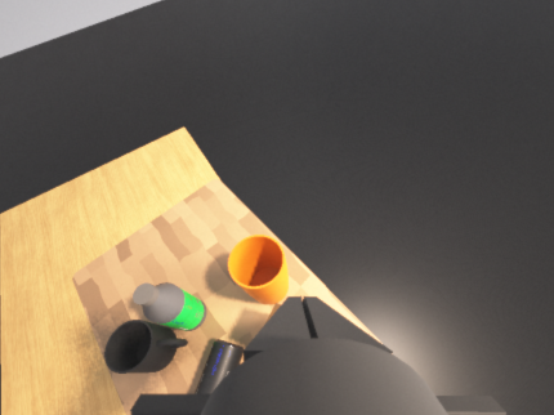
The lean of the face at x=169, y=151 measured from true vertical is 90°.
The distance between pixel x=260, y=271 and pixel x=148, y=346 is 0.244 m.
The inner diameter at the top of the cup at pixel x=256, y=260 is 0.081 m.
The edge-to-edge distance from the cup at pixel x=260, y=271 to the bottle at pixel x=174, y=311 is 0.087 m.
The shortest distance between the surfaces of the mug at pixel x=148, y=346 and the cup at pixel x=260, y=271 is 0.126 m.
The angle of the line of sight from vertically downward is 35°.
